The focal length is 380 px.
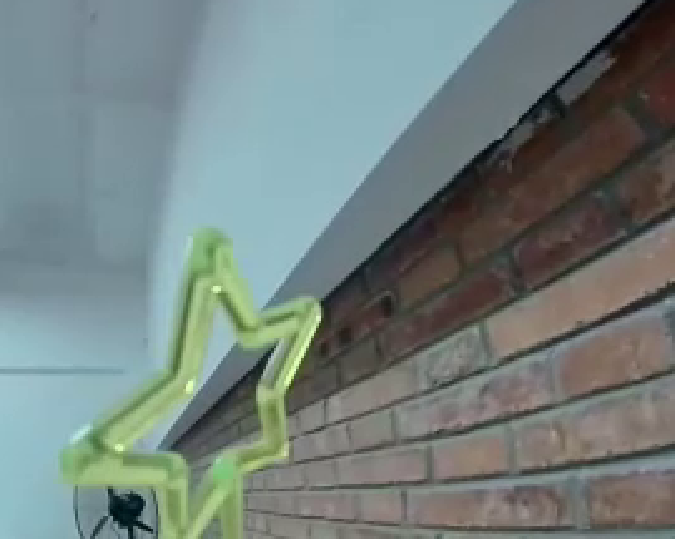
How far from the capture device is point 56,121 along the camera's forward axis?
6.110ft

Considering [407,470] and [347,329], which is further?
[347,329]

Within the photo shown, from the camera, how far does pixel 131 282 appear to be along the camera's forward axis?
3022 millimetres

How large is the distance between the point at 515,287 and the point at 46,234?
10.703 ft

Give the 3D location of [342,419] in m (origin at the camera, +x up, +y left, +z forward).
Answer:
(-0.255, -0.016, 0.624)

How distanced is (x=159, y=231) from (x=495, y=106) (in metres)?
2.178

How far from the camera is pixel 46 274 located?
2651 mm

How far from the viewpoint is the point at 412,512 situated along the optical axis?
443mm

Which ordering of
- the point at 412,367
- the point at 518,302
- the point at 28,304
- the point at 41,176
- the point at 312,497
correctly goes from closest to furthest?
the point at 518,302 → the point at 412,367 → the point at 312,497 → the point at 41,176 → the point at 28,304

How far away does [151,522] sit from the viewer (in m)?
1.694

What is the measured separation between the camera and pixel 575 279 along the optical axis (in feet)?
1.147

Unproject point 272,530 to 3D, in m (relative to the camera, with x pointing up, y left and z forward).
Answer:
(-0.639, 0.138, 0.777)

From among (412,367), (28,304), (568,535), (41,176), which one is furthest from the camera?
(28,304)

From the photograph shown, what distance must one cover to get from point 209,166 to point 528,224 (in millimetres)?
923

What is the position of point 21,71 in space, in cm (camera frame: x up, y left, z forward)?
(118.5, 152.8, 157.3)

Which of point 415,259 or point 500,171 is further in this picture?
point 415,259

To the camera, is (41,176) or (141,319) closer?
(41,176)

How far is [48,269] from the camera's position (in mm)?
2685

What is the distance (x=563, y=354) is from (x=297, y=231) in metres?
0.352

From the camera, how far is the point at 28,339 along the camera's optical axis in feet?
7.573

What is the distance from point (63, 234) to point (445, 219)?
308.1 centimetres

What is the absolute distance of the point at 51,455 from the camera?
6.433ft

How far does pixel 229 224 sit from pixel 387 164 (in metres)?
0.528
